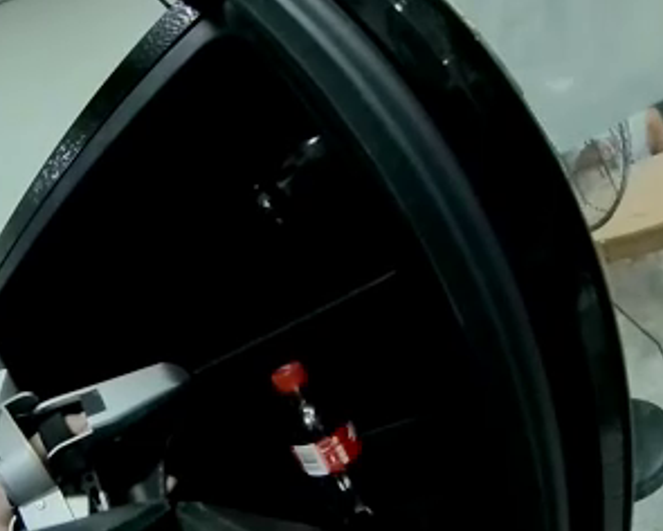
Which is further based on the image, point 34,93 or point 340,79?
point 34,93

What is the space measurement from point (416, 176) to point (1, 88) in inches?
54.14

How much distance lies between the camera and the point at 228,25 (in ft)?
0.474

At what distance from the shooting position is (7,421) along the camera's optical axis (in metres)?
0.118

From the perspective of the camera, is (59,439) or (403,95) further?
(59,439)

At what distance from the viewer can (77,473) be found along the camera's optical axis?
14.9cm

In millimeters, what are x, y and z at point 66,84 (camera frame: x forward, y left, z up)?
(868, 810, 671)

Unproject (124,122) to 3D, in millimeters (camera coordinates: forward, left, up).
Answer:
(154, 101, 81)

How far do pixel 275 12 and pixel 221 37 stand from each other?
0.253 feet

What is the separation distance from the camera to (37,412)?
0.456 feet

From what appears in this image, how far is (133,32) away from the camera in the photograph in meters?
1.061

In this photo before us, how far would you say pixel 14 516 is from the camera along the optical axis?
0.331 feet

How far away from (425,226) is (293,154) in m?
0.116

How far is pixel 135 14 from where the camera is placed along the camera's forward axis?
1.092 metres

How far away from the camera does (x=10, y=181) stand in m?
0.697

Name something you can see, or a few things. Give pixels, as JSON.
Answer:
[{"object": "fridge", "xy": [203, 239]}]

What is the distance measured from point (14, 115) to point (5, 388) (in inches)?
44.89

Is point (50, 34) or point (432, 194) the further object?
point (50, 34)
